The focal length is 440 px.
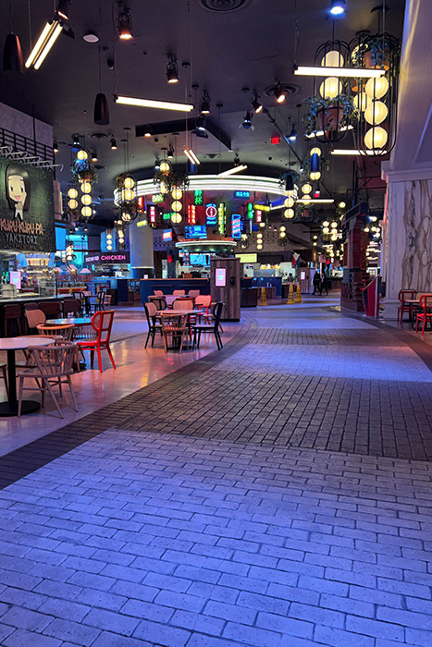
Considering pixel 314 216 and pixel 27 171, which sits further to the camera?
pixel 314 216

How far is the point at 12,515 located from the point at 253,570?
1421 millimetres

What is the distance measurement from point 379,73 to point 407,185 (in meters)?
7.68

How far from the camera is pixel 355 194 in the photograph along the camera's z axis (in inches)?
633

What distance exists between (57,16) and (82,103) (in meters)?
6.38

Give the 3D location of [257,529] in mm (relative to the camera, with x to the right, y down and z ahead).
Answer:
(220, 1088, 2320)

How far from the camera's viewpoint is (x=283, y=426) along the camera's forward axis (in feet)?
13.1

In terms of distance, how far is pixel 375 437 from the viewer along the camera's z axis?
12.0ft

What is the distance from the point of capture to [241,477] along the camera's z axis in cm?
295

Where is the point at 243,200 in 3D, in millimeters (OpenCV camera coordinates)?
(1374, -6116, 21734)

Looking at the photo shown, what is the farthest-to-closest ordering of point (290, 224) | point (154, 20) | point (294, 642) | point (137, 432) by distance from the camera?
point (290, 224), point (154, 20), point (137, 432), point (294, 642)

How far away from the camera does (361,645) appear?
157 cm

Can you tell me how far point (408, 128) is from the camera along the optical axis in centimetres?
874

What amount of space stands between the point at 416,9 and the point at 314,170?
642 cm

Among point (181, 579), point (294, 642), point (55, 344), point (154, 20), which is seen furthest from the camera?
point (154, 20)

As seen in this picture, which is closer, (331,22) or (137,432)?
(137,432)

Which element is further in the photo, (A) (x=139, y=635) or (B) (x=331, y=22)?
(B) (x=331, y=22)

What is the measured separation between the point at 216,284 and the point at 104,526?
10337 millimetres

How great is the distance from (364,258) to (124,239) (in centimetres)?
1789

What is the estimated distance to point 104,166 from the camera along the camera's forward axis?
18.2m

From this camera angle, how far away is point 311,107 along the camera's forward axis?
6.16m

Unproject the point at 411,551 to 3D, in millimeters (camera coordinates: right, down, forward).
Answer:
(946, 1105, 2127)

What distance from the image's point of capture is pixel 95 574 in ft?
6.47
